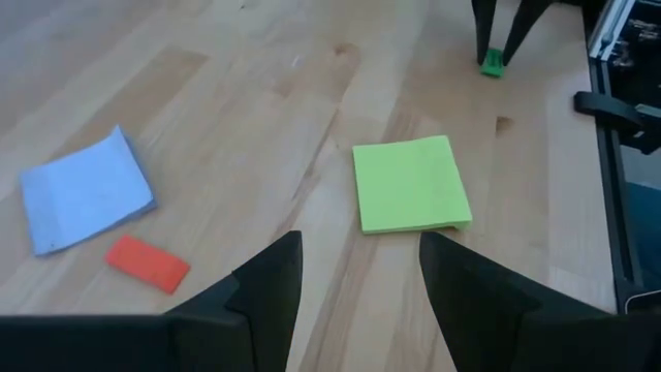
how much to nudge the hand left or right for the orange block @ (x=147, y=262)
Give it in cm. Left: 12.7 centimeters
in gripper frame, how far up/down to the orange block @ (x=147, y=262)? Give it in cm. Down: 6.0 centimeters
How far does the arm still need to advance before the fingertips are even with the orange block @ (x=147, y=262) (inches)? 3.3 inches
